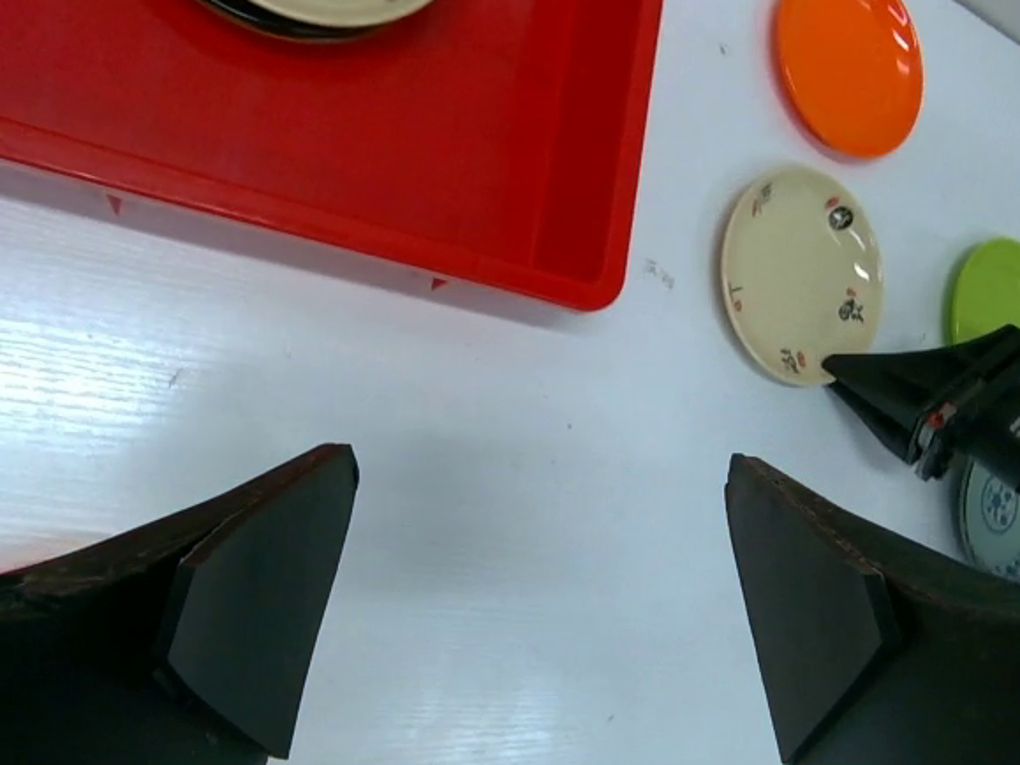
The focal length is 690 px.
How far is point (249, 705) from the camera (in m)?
0.103
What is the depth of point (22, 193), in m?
0.288
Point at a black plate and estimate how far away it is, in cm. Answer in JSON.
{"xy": [224, 4], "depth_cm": 30.8}
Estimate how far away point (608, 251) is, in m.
0.331
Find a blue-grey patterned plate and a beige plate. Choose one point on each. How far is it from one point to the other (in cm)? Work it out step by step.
Blue-grey patterned plate: pixel (1012, 542), depth ≈ 59.8 cm
Beige plate: pixel (800, 258), depth ≈ 49.2 cm
Offset in the image plane ≈ 31.8 cm
Depth offset = 59.8 − 49.2 = 10.6 cm
Distance = √(offset in the image plane² + depth offset²) = √(31.8² + 10.6²) = 33.5 cm
